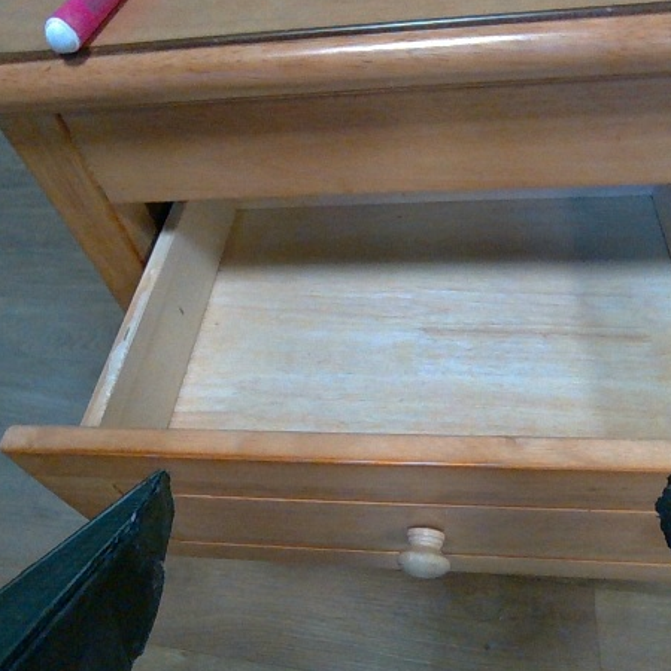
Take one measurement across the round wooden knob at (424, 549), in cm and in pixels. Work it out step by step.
Real size ≈ 2.2 cm
Endpoints: (424, 528), (424, 577)
Apparent size = 577 − 528 = 49 px
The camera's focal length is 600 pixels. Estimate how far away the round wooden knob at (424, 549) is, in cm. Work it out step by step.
Distance = focal length × real size / apparent size = 600 × 2.2 / 49 = 26.9 cm
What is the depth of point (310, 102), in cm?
28.3
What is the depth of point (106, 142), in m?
0.315
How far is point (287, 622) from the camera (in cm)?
58.3
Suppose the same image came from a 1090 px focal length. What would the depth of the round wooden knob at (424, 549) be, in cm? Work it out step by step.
Distance = focal length × real size / apparent size = 1090 × 2.2 / 49 = 48.9 cm
